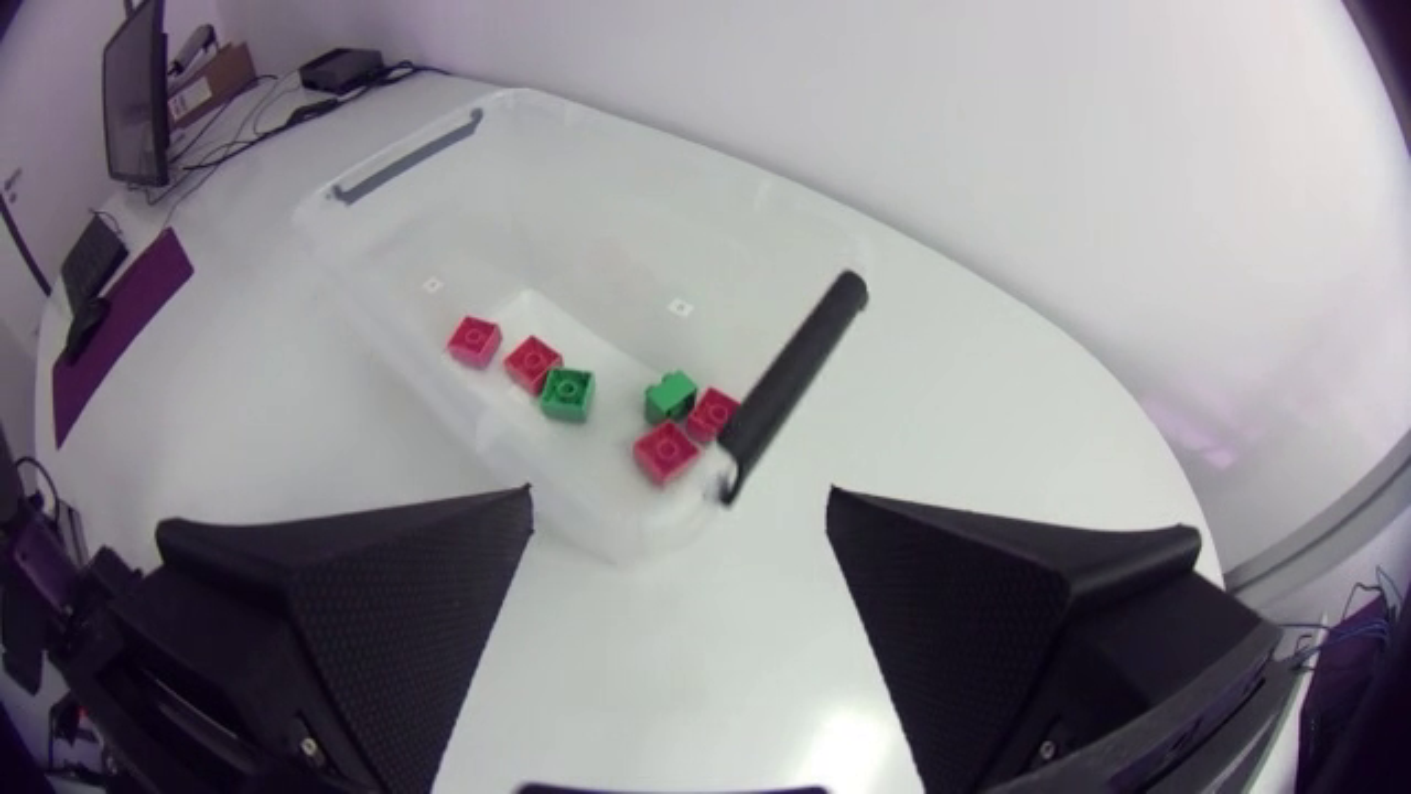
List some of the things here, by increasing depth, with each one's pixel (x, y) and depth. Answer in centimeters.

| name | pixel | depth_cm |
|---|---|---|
| red toy block | [664, 453] | 32.5 |
| clear plastic container | [640, 254] | 32.6 |
| green toy block | [675, 393] | 33.3 |
| red toy block | [713, 409] | 33.9 |
| green toy block | [567, 393] | 34.5 |
| red toy block | [475, 342] | 35.9 |
| red toy block | [530, 362] | 35.9 |

